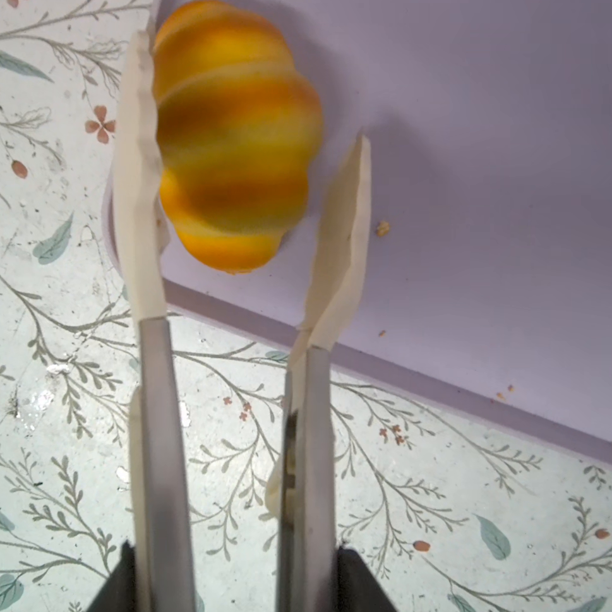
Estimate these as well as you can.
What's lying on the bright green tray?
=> The tray is pale purple, not green, and a yellow-orange ridged bun and some crumbs are on it.
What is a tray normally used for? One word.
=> Serving
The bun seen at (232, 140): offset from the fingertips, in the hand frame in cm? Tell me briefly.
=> Shift 0.1 cm to the left, 7.8 cm up and 8.5 cm forward.
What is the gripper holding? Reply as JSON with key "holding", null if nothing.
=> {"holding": null}
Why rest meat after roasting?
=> To keep it juicy
